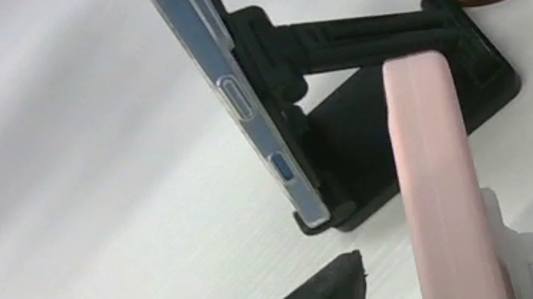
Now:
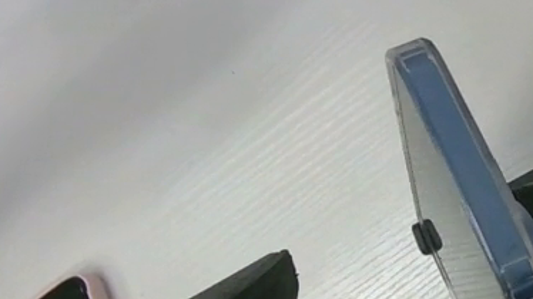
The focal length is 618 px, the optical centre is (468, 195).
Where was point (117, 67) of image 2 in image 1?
[51, 93]
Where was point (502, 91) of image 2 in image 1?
hidden
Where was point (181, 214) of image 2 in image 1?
[92, 192]
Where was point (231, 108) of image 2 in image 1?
[134, 98]
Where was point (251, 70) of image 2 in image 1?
[149, 65]
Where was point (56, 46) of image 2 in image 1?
[7, 91]
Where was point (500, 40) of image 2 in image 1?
out of view
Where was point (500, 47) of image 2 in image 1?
out of view
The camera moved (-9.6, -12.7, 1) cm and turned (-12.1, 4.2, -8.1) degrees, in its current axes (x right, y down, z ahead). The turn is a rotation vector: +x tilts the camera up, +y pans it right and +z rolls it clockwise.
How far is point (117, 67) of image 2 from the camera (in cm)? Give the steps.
Same point in image 1: (51, 93)
Lens distortion: small
With the camera's turn undone = (51, 93) rotated by (12.1, -4.2, 8.1) degrees = (-22, -129)
Disparity in y = -129 − 67 = -196 px
Pixels from centre = -129 − 195 = -324 px
Depth = (focal length × move down − pixels from centre × move ahead) ÷ disparity = (618 × (-12.7) − (-324) × 1) ÷ (-196) = (-7848.6 − (-324)) ÷ (-196) = -7524.6 ÷ (-196) = 38.4 cm
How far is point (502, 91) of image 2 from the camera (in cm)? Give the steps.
Same point in image 1: hidden, so can't triangulate
Depth by eye ≈ 30.3 cm
